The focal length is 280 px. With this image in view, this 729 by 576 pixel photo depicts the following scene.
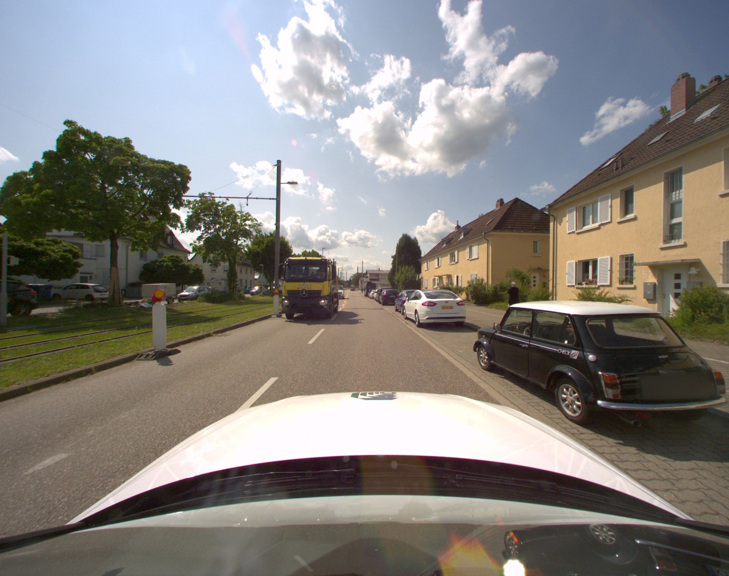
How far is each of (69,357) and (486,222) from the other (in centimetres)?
3072

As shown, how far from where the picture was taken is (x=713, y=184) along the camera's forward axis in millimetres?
8867

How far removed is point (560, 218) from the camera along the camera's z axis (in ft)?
52.7

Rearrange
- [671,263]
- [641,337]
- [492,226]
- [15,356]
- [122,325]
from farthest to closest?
[492,226] → [122,325] → [671,263] → [15,356] → [641,337]

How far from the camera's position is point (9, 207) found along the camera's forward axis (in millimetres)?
14258

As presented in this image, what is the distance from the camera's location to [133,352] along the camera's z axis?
6.55m

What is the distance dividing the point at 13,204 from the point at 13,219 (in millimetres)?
916

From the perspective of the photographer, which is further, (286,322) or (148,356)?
(286,322)

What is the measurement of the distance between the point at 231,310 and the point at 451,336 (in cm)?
1616

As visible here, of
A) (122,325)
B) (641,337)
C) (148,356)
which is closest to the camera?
(641,337)

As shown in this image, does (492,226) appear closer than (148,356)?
No

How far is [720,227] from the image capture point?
8.66 metres

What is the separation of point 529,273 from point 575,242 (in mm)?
4797

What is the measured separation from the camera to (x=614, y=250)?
1252cm

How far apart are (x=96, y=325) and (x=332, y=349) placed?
38.0ft

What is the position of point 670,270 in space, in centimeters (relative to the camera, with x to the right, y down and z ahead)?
(1159, -66, 1030)

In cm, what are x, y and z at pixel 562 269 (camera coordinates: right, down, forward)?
(1146, -103, 1592)

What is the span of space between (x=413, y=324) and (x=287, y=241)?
152 ft

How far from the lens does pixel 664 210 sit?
410 inches

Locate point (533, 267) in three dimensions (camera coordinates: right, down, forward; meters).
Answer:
(14.72, -1.80, 23.99)

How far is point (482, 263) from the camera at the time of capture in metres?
25.5

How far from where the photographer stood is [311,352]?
683 centimetres

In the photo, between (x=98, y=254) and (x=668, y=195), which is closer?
(x=668, y=195)
